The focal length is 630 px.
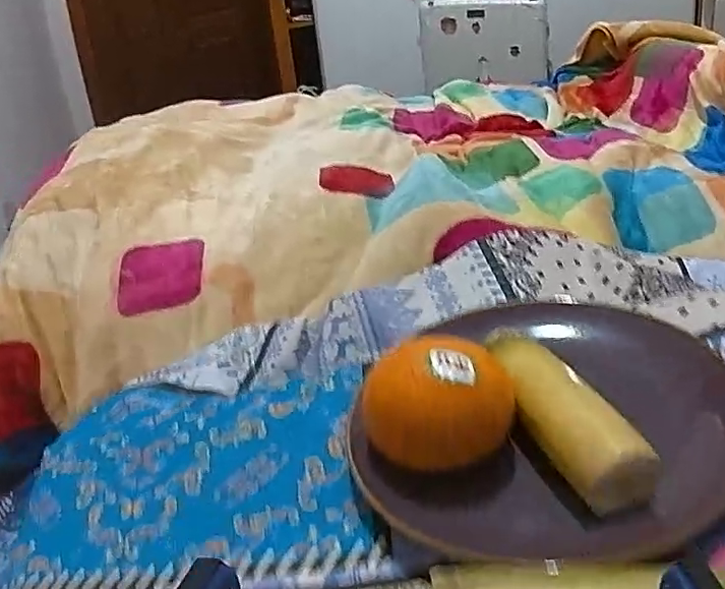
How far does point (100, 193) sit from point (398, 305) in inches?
16.09

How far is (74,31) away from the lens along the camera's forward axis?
7.678 feet

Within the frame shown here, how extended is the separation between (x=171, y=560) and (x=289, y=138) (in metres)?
0.689

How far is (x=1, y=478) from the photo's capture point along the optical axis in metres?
0.582

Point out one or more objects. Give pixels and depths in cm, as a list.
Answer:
- colourful quilt [552, 193]: 62.1 cm
- dark brown plate [695, 397]: 27.7 cm

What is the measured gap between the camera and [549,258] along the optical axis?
49.2 cm

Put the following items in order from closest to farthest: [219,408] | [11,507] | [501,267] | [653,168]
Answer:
1. [219,408]
2. [501,267]
3. [11,507]
4. [653,168]

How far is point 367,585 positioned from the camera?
9.27 inches

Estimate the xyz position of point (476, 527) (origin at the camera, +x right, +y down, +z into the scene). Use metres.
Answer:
(0.045, 0.094, 0.239)

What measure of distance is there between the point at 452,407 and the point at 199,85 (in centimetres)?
258.0

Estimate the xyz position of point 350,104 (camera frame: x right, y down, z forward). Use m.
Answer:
(-0.025, -0.303, 0.966)

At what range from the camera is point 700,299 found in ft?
1.165

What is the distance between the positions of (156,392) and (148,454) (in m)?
0.124

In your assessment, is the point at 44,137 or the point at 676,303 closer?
the point at 676,303

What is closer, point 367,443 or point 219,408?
point 367,443

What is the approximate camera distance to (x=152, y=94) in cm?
252.7

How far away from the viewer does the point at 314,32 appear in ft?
6.427

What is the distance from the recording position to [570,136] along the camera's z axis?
32.73 inches
